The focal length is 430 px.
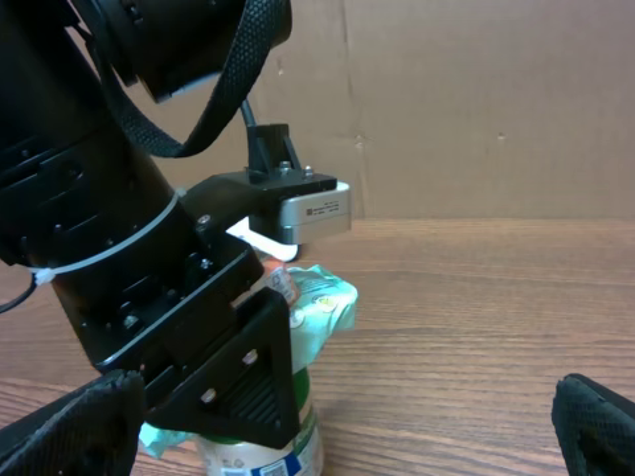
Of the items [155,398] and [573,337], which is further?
[573,337]

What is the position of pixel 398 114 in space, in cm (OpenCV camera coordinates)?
(11.0, -16.7, 57.1)

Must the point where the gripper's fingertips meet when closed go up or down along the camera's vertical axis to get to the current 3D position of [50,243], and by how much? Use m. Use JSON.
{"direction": "up", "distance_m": 0.033}

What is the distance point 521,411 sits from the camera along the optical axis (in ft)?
0.972

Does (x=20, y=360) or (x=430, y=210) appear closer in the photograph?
(x=20, y=360)

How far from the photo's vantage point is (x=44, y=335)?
487 mm

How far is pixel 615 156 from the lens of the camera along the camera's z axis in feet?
1.652

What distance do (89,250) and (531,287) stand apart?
1.341 feet

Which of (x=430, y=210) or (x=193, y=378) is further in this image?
(x=430, y=210)

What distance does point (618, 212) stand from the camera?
1.738 ft

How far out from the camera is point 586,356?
13.06 inches

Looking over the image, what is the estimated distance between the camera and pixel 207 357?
0.166m

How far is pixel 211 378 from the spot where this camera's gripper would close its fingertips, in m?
0.090

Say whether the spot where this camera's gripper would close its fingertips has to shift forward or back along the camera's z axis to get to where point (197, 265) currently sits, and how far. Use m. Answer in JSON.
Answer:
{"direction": "forward", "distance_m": 0.077}

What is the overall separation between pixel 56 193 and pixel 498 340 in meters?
0.346

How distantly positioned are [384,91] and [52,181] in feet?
1.611

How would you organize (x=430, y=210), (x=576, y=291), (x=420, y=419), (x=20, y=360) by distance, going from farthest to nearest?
1. (x=430, y=210)
2. (x=20, y=360)
3. (x=576, y=291)
4. (x=420, y=419)

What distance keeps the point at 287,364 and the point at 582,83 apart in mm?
497

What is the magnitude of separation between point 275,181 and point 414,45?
40.8cm

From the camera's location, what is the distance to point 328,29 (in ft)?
1.817

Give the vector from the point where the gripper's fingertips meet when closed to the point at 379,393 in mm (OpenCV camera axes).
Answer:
(41, 87, 240)

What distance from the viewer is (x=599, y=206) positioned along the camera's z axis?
535 mm

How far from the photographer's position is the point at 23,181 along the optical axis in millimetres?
138

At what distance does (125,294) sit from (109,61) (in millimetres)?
80

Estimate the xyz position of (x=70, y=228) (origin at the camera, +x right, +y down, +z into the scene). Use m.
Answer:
(-0.081, -0.003, 0.148)

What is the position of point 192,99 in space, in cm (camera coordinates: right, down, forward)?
(-18.9, -21.1, 66.9)

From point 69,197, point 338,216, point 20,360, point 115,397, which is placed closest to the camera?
point 115,397
